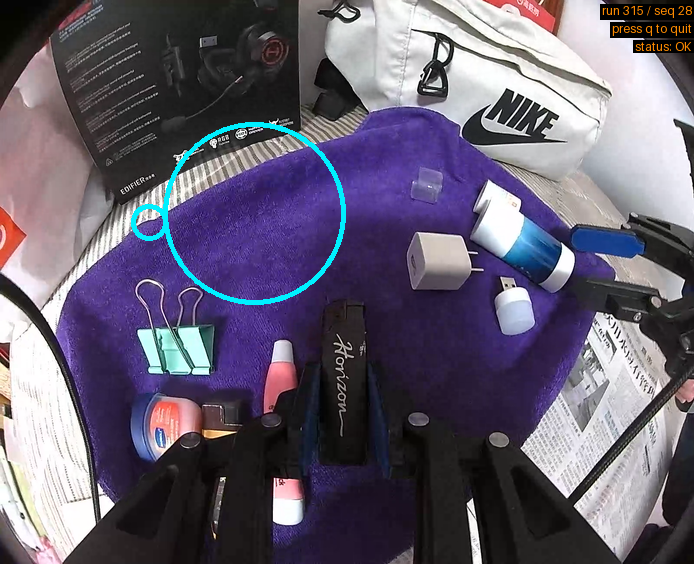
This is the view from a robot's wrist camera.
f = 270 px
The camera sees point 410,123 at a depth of 18.8 centimetres.
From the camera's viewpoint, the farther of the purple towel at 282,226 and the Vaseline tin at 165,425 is the purple towel.
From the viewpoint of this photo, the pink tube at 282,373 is 11.6 centimetres away.
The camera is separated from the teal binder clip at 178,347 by 11.3 centimetres.
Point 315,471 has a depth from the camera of 10.6 centimetres.
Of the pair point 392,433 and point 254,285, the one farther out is point 254,285.
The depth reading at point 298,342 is 13.4 centimetres.
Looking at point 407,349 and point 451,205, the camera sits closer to point 407,349.
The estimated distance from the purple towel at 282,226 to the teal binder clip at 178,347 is 10.0 centimetres.
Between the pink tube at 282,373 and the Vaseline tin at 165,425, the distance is 6.3 centimetres.
